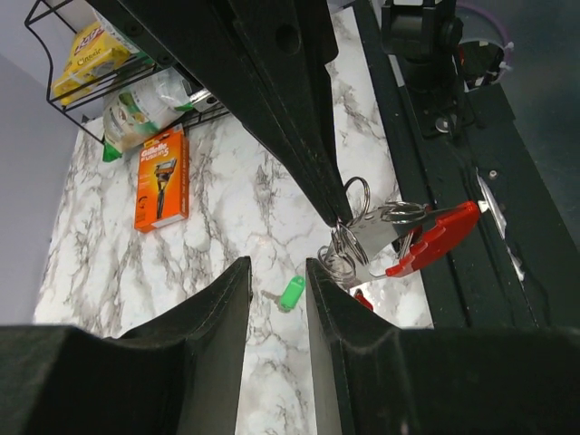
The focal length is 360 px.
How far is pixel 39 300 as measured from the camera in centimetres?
68.5

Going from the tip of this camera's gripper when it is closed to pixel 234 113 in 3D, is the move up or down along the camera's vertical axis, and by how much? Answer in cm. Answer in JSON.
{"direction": "up", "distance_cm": 5.9}

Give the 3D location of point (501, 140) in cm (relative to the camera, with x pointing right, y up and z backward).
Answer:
(26.9, 10.5, -45.2)

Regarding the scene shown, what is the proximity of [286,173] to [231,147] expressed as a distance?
0.137 metres

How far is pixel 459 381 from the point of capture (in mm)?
31

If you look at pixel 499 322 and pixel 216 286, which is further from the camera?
pixel 499 322

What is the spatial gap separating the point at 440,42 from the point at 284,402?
1.550ft

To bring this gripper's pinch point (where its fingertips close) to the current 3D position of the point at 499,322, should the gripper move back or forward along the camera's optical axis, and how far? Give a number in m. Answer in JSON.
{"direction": "forward", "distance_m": 0.229}

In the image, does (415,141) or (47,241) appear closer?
(415,141)

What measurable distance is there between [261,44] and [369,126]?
17.95 inches

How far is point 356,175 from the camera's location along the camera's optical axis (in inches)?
20.43

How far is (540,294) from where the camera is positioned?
0.371 metres

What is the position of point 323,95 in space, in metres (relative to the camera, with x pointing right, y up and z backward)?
(0.014, 0.059, -0.167)

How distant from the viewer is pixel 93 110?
87.6cm

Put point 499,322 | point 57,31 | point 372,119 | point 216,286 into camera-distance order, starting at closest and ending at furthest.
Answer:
point 216,286
point 499,322
point 372,119
point 57,31

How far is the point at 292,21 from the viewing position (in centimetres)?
11.3

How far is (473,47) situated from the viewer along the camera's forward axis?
1.724 feet

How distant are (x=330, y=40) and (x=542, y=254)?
359mm

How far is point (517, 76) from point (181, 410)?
57.7cm

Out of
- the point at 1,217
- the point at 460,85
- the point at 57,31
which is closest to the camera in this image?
the point at 460,85

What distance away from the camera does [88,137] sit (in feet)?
2.792

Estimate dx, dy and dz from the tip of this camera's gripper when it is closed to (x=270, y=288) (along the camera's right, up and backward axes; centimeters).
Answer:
(-2.4, -7.5, -35.1)

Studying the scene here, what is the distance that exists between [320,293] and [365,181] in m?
0.422

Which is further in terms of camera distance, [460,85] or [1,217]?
[1,217]

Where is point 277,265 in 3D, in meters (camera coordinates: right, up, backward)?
(-0.021, -0.063, -0.510)

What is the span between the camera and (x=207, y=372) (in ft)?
0.248

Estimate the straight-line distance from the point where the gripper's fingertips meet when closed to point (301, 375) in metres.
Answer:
0.335
